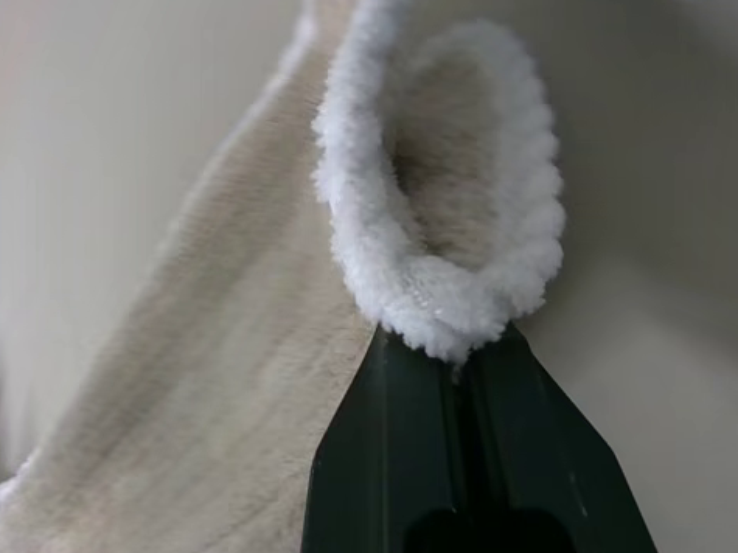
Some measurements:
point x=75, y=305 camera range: 302 millimeters
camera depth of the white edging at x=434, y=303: 73 millimeters
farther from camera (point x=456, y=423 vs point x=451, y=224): point x=451, y=224
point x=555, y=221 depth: 89 millimeters
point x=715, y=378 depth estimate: 103 millimeters
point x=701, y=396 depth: 104 millimeters
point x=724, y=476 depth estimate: 102 millimeters
